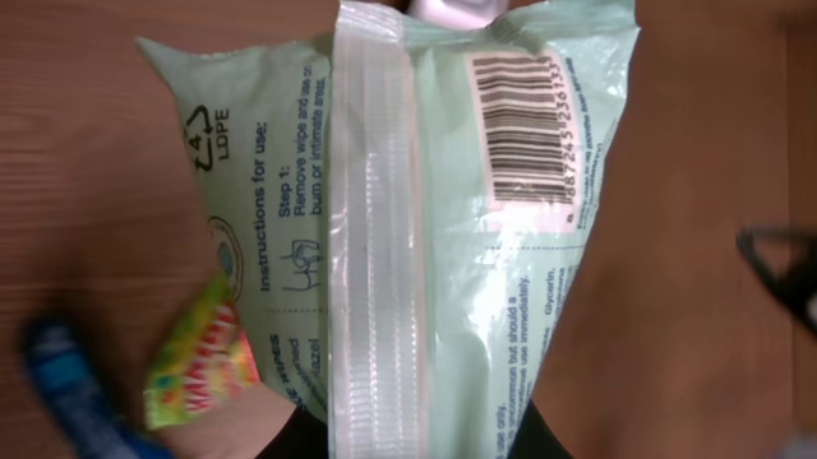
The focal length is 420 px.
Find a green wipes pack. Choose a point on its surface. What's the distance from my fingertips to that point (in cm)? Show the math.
Where the fingertips would meet: at (407, 377), depth ~ 9.5 cm
Green wipes pack: at (478, 112), depth ~ 7.0 cm
Ahead = object depth - fingertip depth = 7.0 - 9.5 = -2.5 cm
Right of the fingertips ~ 1.2 cm
Down from the fingertips ~ -5.4 cm
Total distance = sqrt(ahead**2 + right**2 + down**2) = sqrt((-2.5)**2 + 1.2**2 + (-5.4)**2) = 6.1 cm
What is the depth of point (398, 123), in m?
0.067
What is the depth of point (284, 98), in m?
0.070
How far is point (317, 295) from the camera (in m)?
0.065
